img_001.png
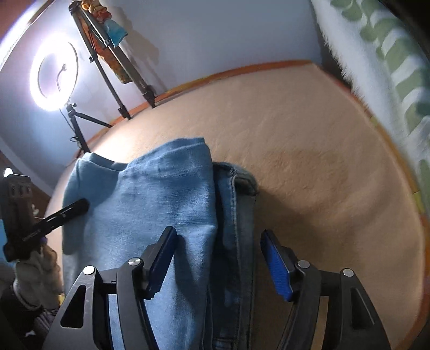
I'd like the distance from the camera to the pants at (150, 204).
approximately 13.7 centimetres

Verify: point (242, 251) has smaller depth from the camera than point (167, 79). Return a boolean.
true

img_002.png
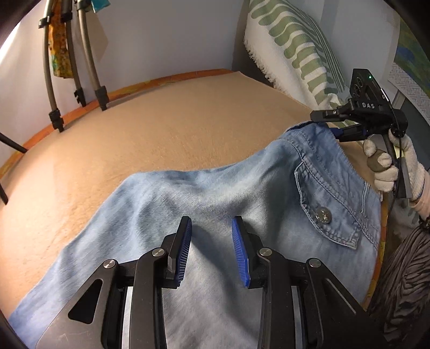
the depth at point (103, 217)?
approximately 12.7 centimetres

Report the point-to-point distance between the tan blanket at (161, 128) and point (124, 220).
approximately 15.8 centimetres

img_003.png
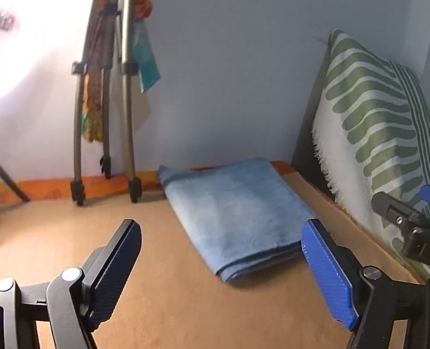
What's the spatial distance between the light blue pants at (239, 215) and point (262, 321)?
approximately 17.6 centimetres

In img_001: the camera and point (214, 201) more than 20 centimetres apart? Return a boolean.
false

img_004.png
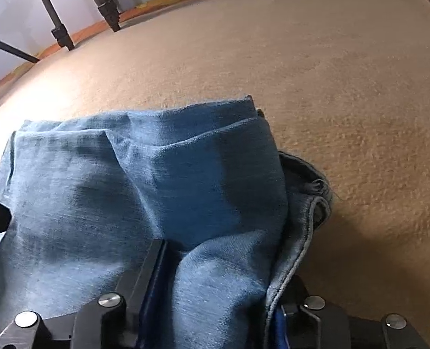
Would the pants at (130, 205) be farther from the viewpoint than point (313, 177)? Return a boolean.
true

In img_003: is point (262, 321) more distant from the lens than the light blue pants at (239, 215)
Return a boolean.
false

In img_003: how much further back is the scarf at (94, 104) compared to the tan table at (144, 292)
approximately 7.5 centimetres

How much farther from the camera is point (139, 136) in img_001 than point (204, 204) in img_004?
22.2 centimetres

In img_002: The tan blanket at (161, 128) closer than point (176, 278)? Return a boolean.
false

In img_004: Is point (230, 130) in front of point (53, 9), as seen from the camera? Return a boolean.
true

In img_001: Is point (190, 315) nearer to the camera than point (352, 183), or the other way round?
point (190, 315)

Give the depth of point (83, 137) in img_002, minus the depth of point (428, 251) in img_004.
11.2 centimetres

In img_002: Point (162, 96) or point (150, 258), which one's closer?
point (150, 258)

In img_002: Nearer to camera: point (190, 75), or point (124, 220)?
point (124, 220)

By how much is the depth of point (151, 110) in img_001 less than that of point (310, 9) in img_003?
7.2 centimetres

